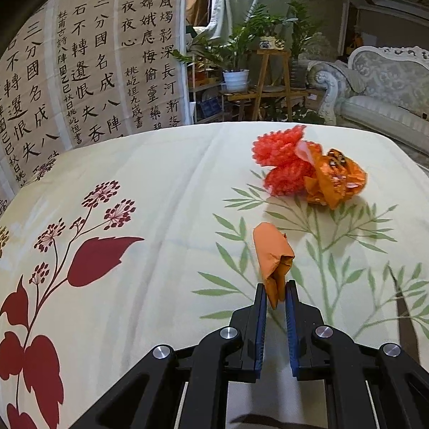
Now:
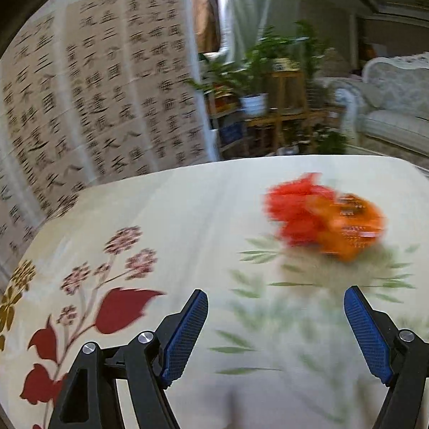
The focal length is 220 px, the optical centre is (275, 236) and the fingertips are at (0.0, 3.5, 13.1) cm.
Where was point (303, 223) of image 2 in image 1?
[292, 169]
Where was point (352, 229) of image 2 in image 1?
[339, 177]
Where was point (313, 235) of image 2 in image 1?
[301, 183]
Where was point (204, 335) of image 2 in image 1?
[186, 278]
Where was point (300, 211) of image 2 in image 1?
[289, 157]
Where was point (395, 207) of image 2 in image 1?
[376, 172]
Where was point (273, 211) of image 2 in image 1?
[263, 156]
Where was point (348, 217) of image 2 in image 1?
[334, 167]
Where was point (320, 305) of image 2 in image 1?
[306, 248]
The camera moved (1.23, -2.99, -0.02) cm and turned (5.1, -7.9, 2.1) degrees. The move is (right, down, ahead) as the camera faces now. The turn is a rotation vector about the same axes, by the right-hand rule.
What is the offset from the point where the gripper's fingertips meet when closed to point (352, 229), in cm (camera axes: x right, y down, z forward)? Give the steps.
Same point in image 1: (339, 177)
Lens distortion: too large to triangulate
Depth by eye ≈ 16.3 cm
Right of the camera ≈ 5.9 cm
Down from the camera ≈ -0.5 cm
From the fingertips = (right, down, depth) − fingertips = (5.9, -0.5, 16.3) − (0.0, 3.5, 13.1) = (5.9, -4.0, 3.2) cm
Between the fingers? no
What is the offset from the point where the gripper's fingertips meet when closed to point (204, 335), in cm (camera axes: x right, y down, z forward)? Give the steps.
Same point in image 1: (186, 278)
Lens distortion: too large to triangulate
Depth by eye ≈ 14.6 cm
Right of the camera ≈ -5.3 cm
Down from the camera ≈ 7.4 cm
From the fingertips = (right, down, depth) − fingertips = (-5.3, 7.4, 14.6) − (0.0, 3.5, 13.1) = (-5.3, 3.9, 1.5) cm
Between the fingers? no
